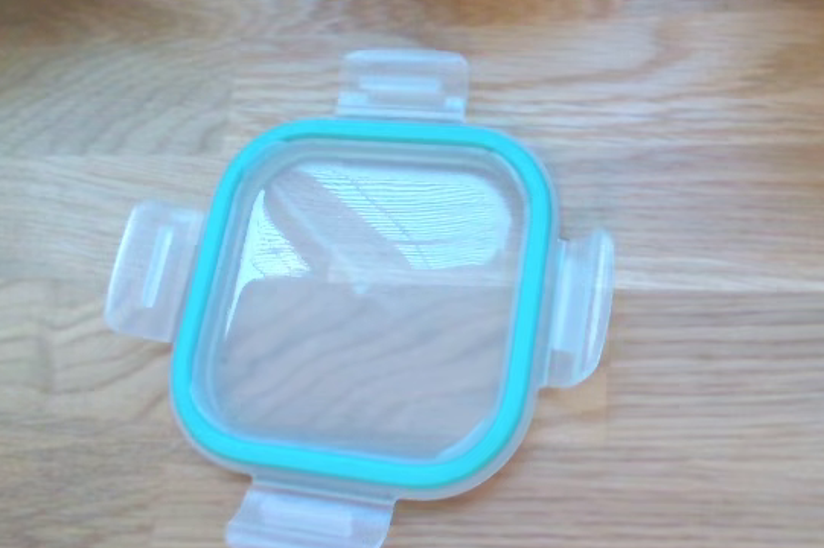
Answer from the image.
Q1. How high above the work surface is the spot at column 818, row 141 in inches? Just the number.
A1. 0.0

